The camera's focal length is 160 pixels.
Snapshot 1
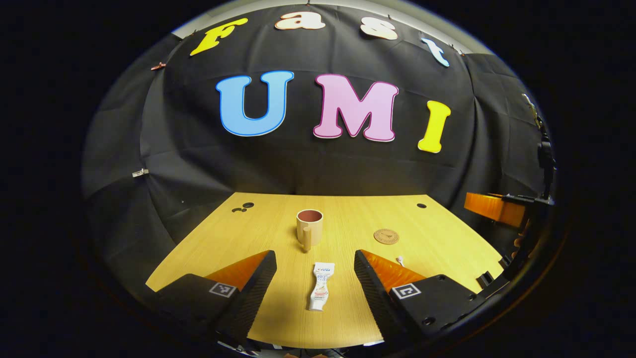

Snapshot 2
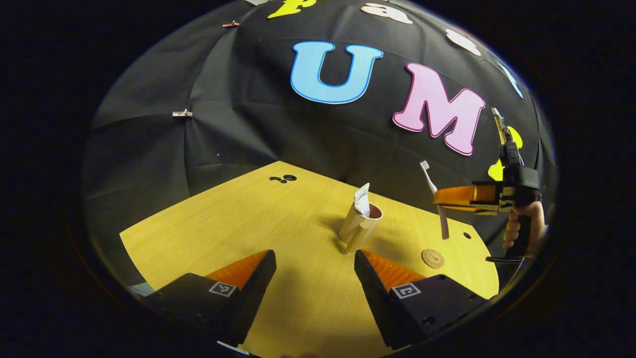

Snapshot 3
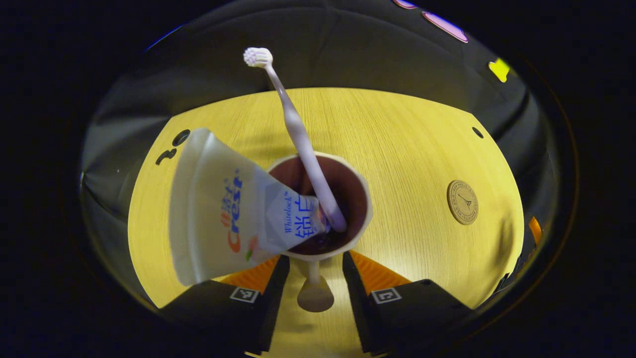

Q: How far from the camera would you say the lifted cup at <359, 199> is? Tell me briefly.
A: 0.104 metres from the camera.
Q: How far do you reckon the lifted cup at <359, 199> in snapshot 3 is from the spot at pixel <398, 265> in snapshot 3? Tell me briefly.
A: It's about 0.135 metres.
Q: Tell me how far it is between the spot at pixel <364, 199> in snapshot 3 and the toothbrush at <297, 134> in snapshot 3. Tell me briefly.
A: About 0.063 metres apart.
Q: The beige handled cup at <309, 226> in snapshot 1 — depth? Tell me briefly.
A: 0.412 metres.
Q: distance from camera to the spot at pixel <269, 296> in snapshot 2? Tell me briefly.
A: Depth: 0.181 metres.
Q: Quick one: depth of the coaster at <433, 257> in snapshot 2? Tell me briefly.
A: It's 0.307 metres away.
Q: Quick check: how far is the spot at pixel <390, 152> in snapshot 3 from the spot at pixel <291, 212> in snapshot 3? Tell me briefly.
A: I'd say 0.206 metres.
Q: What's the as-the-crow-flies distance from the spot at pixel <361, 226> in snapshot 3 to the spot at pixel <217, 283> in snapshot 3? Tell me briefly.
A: About 0.095 metres apart.
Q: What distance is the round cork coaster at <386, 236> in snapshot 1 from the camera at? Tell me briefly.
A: Its depth is about 0.469 metres.
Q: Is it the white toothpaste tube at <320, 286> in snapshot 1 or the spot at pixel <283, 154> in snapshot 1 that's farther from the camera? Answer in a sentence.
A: The more distant is the spot at pixel <283, 154> in snapshot 1.
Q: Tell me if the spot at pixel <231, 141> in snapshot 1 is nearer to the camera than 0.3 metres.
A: No.
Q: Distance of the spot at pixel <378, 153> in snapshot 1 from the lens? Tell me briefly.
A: 0.656 metres from the camera.
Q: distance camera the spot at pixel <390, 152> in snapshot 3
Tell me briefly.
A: Roughly 0.225 metres.
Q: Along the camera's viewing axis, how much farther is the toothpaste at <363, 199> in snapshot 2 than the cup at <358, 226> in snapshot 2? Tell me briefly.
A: About 0.043 metres further away.
